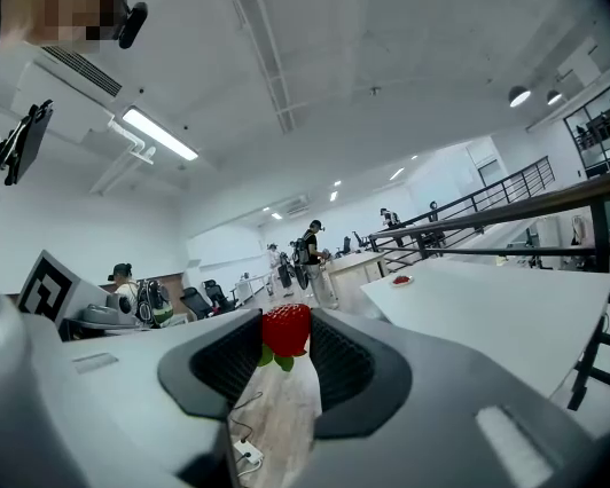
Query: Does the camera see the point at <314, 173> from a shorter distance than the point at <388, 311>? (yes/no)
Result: no
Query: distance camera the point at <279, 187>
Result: About 10 ft from the camera.
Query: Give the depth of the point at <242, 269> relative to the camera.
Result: Close to 19 ft.
